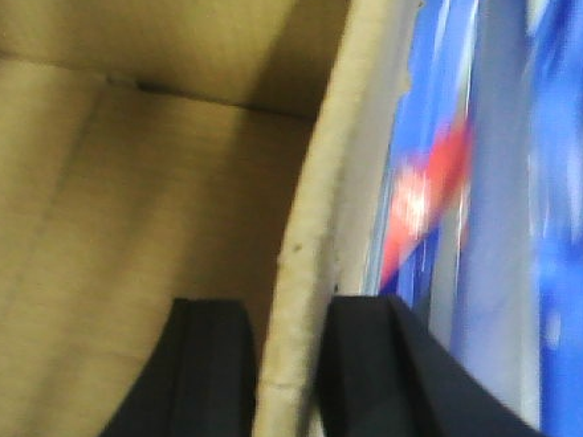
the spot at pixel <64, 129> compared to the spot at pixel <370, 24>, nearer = The spot at pixel <370, 24>
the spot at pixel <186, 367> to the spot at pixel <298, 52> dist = 0.229 m
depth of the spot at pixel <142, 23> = 0.305 m
